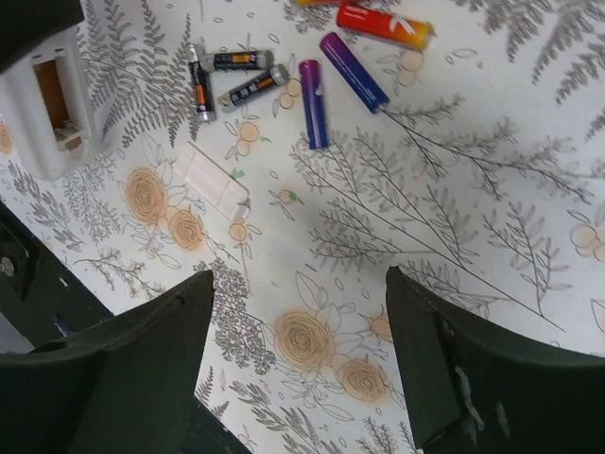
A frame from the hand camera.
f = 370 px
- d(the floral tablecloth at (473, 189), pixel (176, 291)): 0.133 m
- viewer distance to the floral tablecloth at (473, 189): 0.168 m
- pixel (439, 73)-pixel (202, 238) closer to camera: Pixel (439, 73)
